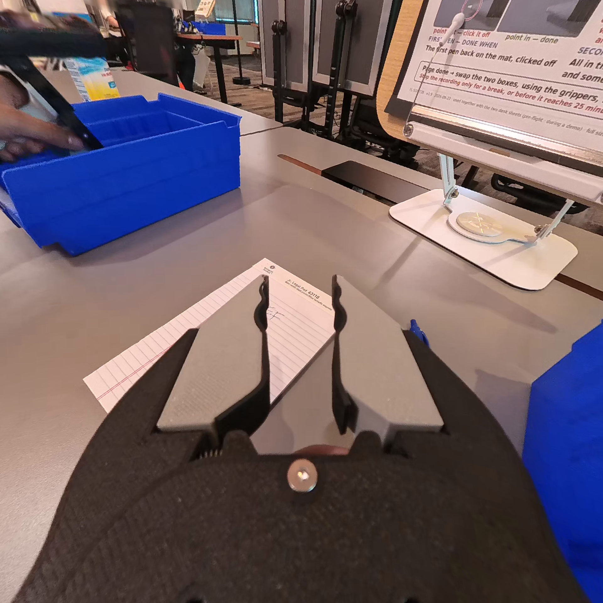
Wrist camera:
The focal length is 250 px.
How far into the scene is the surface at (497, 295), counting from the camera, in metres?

~0.290 metres.

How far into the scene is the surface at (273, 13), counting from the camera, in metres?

~0.816 metres.

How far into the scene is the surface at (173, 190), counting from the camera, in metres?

~0.350 metres.

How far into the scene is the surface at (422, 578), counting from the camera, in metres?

~0.038 metres.

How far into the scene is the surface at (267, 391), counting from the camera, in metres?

~0.077 metres.

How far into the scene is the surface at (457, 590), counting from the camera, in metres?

~0.037 metres.

